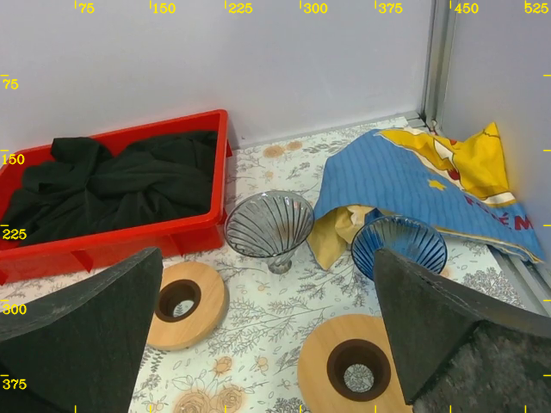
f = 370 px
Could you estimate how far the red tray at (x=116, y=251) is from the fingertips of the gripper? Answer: 17.0 inches
